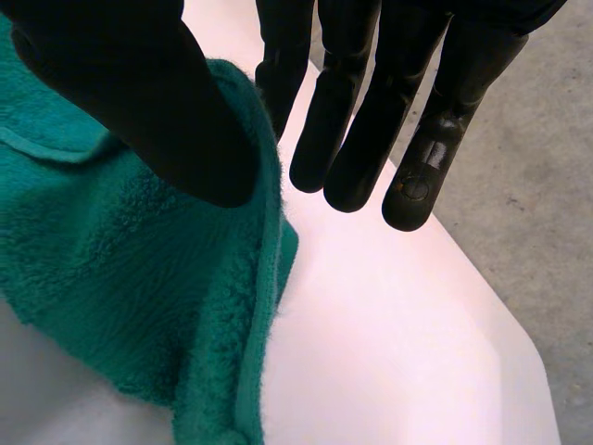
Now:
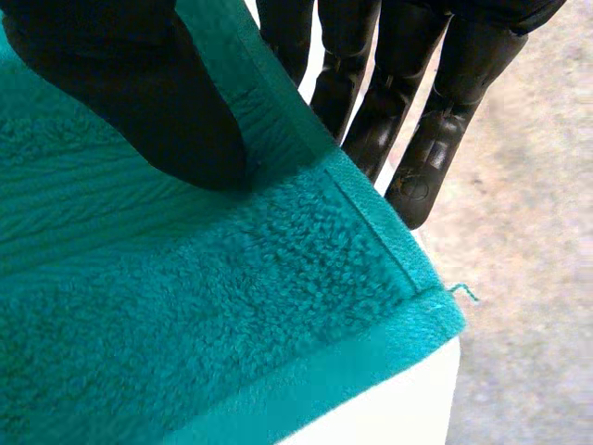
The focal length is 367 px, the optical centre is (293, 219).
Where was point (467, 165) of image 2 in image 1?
[500, 188]
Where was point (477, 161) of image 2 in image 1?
[508, 182]
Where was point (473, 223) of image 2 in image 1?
[520, 239]
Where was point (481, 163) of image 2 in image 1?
[512, 183]
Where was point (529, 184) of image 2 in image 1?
[563, 192]
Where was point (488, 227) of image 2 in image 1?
[536, 239]
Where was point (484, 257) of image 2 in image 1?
[539, 267]
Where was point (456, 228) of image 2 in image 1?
[504, 246]
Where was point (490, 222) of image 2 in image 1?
[537, 234]
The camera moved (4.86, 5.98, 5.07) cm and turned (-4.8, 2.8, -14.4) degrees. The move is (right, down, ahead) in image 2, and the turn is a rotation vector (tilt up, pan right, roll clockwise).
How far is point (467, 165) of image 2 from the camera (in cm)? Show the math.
Same point in image 1: (500, 188)
Lens distortion: small
Without the rotation = (500, 188) rotated by (4.8, -2.8, 14.4) degrees = (483, 208)
Shift in y = 208 - 165 = 43 px
Pixels from centre = 208 - 219 = -11 px
Depth = (focal length * move down - pixels from centre * move ahead) / shift = (367 * 5.98 - (-11) * 5.07) / 43 = (2194.66 - (-55.77)) / 43 = 2250.43 / 43 = 52.3 cm
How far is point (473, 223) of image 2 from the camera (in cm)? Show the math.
Same point in image 1: (520, 239)
Lens distortion: small
Without the rotation = (520, 239) rotated by (4.8, -2.8, 14.4) degrees = (487, 260)
Shift in y = 260 - 223 = 37 px
Pixels from centre = 260 - 219 = 41 px
Depth = (focal length * move down - pixels from centre * move ahead) / shift = (367 * 5.98 - 41 * 5.07) / 37 = (2194.66 - 207.87) / 37 = 1986.79 / 37 = 53.7 cm
